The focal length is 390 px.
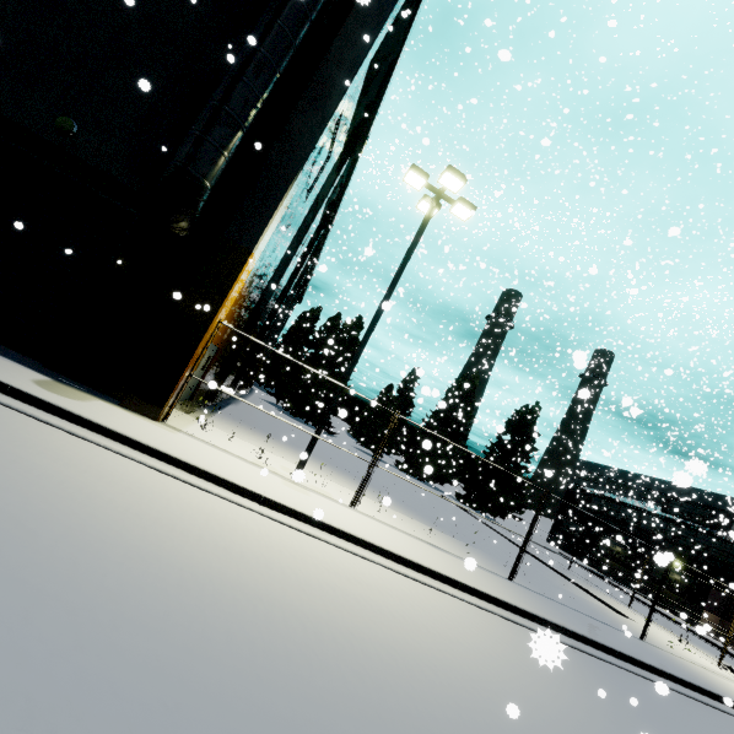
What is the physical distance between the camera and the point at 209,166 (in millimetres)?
8875

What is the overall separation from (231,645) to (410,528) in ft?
31.1

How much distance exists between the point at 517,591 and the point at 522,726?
275 inches

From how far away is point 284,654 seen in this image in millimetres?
3937

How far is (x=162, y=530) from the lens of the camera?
521 cm

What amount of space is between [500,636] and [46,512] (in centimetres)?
789

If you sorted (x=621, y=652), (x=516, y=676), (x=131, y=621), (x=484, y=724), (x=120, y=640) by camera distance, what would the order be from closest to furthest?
(x=120, y=640), (x=131, y=621), (x=484, y=724), (x=516, y=676), (x=621, y=652)

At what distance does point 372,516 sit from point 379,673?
702 centimetres

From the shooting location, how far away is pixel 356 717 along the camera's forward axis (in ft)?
11.7

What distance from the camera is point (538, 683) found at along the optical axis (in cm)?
633

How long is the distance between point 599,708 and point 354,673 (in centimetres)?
527

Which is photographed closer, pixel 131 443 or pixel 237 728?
pixel 237 728

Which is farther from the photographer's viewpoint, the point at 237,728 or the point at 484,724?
the point at 484,724

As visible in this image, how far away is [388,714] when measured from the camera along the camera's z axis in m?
3.81

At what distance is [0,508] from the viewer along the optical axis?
4.01 meters

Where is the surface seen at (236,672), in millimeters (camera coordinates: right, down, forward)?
(-1150, 2688, 3410)

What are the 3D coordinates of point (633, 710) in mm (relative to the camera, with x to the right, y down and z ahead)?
(4999, 6434, 7247)

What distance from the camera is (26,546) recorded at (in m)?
3.66

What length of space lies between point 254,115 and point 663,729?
1511 centimetres

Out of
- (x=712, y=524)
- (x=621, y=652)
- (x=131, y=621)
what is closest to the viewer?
(x=131, y=621)

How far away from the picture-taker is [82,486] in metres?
5.31

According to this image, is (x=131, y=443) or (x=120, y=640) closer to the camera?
(x=120, y=640)

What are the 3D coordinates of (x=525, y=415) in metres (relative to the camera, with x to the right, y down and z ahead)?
(16.42, 5.06, 40.48)
